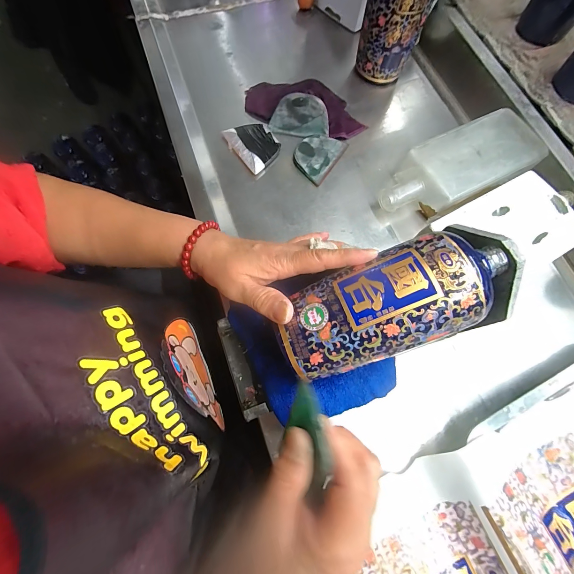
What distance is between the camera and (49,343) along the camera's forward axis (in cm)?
17.0

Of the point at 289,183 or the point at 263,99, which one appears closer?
the point at 289,183

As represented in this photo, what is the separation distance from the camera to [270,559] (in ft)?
0.552

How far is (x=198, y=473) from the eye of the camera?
7.94 inches

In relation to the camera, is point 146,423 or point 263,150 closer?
point 146,423

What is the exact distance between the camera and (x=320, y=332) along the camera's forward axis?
0.216 meters

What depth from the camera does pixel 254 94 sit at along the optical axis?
433 mm

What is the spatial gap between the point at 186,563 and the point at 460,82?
65.5cm

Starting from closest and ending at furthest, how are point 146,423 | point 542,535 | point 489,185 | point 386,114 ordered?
1. point 146,423
2. point 542,535
3. point 489,185
4. point 386,114

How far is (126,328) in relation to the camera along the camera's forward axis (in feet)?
0.719

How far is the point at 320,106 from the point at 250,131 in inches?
4.22

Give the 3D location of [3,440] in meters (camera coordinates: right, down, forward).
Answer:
(-0.131, 0.071, 0.131)

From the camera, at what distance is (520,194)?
34.7 centimetres

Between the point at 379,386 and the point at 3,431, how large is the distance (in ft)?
0.884

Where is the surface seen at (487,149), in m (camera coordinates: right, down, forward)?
(0.257, -0.176, 0.363)

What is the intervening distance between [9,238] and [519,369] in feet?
1.776

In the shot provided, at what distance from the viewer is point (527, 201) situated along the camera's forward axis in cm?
34.4

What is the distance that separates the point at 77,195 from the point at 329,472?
33.1 cm

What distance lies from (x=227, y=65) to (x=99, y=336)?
1.698 feet

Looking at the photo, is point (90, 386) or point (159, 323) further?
point (159, 323)

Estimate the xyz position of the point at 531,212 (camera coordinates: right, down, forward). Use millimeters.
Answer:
(294, -90, 340)

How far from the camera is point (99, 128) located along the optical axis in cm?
95.5

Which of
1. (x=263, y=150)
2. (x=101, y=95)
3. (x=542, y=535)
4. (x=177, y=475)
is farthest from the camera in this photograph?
(x=101, y=95)
